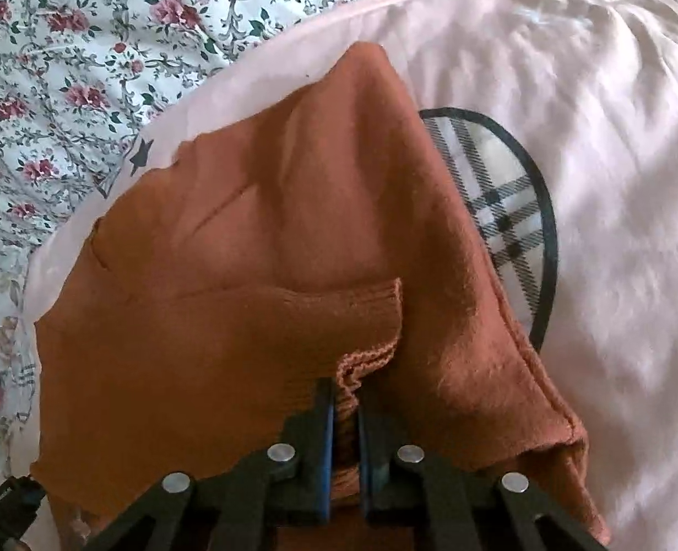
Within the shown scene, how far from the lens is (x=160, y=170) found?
0.813 ft

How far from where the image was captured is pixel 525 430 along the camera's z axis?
0.262 feet

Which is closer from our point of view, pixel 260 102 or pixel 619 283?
pixel 619 283

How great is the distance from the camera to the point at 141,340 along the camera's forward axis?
19.6 cm

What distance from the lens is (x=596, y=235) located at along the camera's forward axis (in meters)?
0.097

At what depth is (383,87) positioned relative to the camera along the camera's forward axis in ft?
0.459

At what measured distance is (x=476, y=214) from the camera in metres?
0.128

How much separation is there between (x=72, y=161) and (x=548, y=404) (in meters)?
0.513

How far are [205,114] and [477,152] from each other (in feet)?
0.768

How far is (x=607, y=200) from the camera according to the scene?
0.097 m

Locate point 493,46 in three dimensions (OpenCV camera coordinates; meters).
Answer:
(0.084, -0.130, 0.143)

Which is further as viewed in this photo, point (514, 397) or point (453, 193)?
point (453, 193)

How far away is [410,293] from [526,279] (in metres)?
0.044

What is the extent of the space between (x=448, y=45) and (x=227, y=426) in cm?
24.1

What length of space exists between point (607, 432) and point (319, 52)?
28.7 cm

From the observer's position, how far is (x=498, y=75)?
13.5cm

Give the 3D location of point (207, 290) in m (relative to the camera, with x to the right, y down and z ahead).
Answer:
(-0.073, 0.008, 0.180)

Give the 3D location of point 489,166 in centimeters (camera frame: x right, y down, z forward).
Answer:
(6.3, -4.7, 12.8)

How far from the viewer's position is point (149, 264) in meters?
0.213

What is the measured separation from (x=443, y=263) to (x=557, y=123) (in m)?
0.085

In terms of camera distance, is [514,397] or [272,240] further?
[272,240]

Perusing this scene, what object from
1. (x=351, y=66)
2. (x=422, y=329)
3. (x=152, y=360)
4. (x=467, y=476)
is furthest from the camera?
(x=152, y=360)

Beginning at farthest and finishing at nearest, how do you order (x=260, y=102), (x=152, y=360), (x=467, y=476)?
(x=260, y=102) > (x=152, y=360) > (x=467, y=476)
